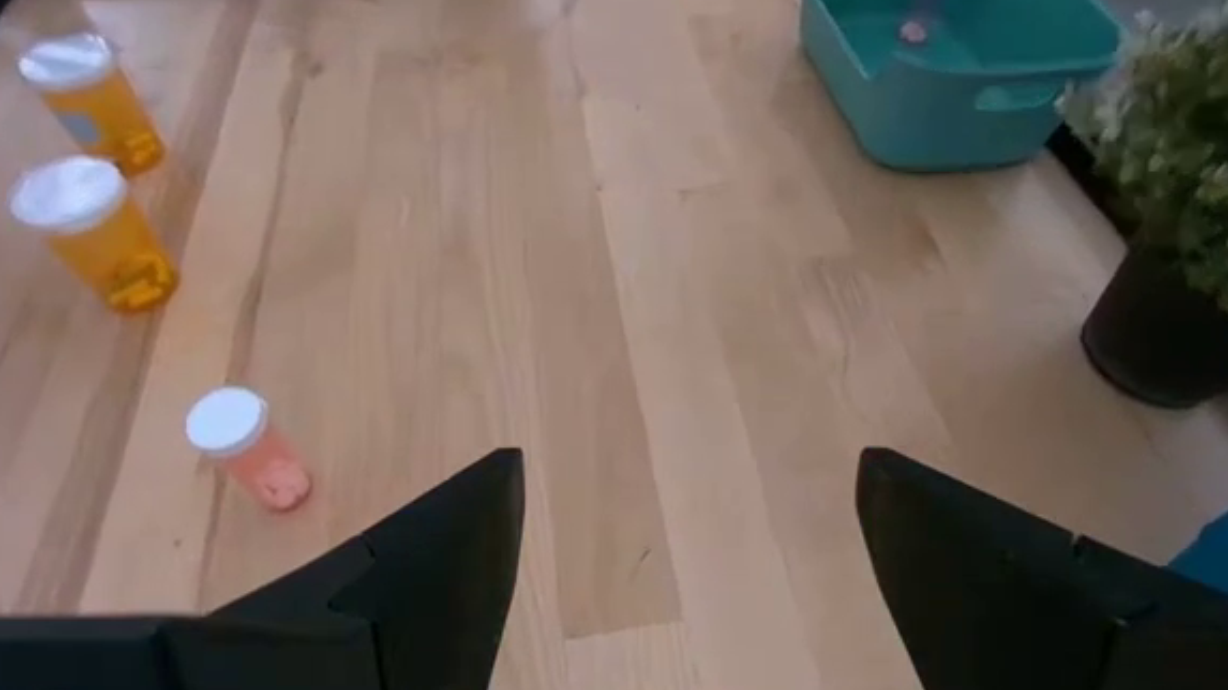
<question>For reaching the pink bottle at 230,433, does the white cap at 69,193 go up or down in the picture?</question>
<answer>Down.</answer>
<question>For grasp planning: is the width of the pink bottle at 230,433 less than 1 centimeter? Return a boolean.</question>
<answer>False</answer>
